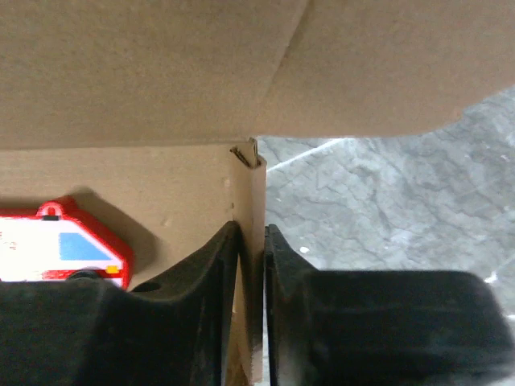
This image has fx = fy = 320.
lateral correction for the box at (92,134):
left
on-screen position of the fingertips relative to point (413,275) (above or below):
above
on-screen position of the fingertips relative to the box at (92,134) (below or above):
below
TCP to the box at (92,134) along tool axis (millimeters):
25
